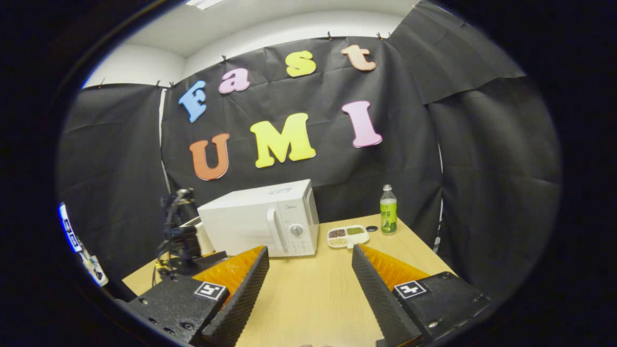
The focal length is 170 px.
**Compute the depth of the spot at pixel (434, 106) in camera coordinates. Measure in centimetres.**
65.2 centimeters

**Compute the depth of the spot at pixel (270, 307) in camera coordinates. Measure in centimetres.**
28.1 centimeters

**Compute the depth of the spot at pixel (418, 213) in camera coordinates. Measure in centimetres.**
80.8 centimeters

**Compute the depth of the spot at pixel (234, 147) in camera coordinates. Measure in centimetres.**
93.5 centimeters

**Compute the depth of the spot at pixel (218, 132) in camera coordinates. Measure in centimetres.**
93.7 centimeters

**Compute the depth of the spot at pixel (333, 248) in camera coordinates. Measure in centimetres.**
55.2 centimeters

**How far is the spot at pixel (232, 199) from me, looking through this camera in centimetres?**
60.5 centimeters

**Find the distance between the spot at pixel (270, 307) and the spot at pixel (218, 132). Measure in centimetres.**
104.8 centimeters

